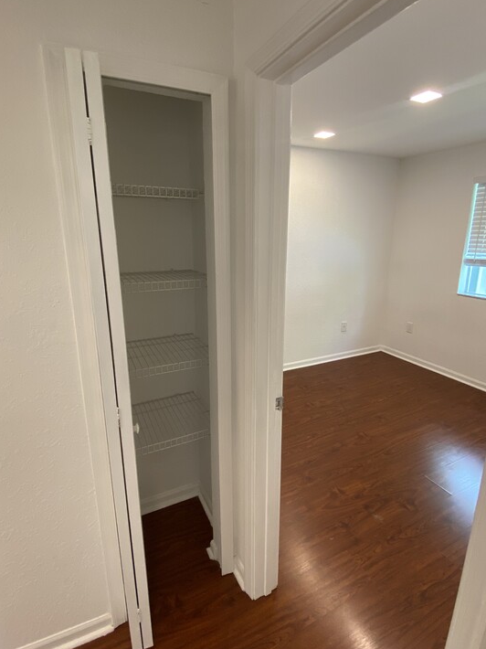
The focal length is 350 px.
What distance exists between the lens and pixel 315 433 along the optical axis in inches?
113

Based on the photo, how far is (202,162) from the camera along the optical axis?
4.81 ft

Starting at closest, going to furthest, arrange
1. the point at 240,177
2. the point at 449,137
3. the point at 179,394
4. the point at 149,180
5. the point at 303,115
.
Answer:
the point at 240,177 < the point at 149,180 < the point at 179,394 < the point at 303,115 < the point at 449,137

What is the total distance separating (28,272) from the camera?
3.59 ft

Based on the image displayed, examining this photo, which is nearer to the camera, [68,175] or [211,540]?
[68,175]

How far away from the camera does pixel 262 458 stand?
144 cm

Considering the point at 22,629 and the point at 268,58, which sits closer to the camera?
the point at 268,58

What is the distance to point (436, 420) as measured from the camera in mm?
3096

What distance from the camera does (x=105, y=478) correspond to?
52.6 inches

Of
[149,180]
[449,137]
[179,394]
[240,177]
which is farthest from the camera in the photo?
[449,137]

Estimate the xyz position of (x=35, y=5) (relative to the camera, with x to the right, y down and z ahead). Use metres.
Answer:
(-0.58, -0.89, 0.95)

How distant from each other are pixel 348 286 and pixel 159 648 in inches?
149

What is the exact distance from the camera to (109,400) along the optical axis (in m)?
1.18

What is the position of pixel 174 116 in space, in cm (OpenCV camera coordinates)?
(-32, -98, 160)

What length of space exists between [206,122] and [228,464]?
4.60ft

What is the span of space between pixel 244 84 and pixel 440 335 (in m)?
3.78

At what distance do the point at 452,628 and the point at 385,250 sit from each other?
4345 millimetres

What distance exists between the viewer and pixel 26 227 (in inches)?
41.7

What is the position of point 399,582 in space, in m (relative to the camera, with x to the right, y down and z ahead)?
(0.76, 1.25, 1.71)

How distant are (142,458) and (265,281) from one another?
4.34ft

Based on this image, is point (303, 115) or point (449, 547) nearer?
point (449, 547)

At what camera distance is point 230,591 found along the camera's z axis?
164 cm

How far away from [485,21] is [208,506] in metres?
2.64
